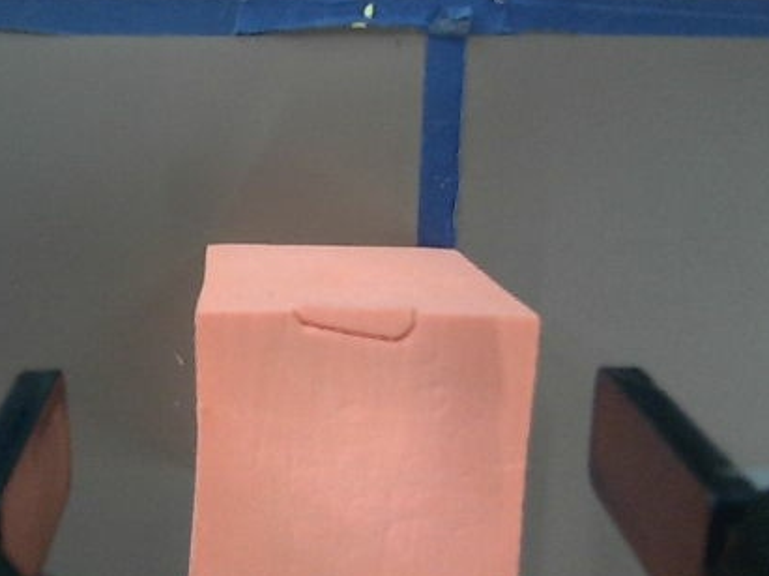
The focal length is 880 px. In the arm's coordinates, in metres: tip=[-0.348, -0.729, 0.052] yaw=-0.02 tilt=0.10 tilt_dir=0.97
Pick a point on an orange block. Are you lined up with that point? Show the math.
Orange block: pixel (367, 371)
Spot straight below the gripper: (327, 392)
Gap right in the picture ≈ 0.007 m
Gap up in the picture ≈ 0.005 m
Picture right, in the arm's axes = (cos(yaw), sin(yaw)) = (cos(-0.02), sin(-0.02)) = (1.000, -0.020)
Picture up, in the arm's axes = (-sin(yaw), cos(yaw)) = (0.020, 1.000)
Move = gap right × picture right + gap up × picture up = 0.007 × (1.000, -0.020) + 0.005 × (0.020, 1.000) = (0.007, 0.005) m
New position = tip + move = (-0.348, -0.729) + (0.007, 0.005) = (-0.341, -0.724) m
Length of the move = √(0.007² + 0.005²) = 0.009 m
Lined up (within 0.02 m)? 0.009 < 0.02, so yes
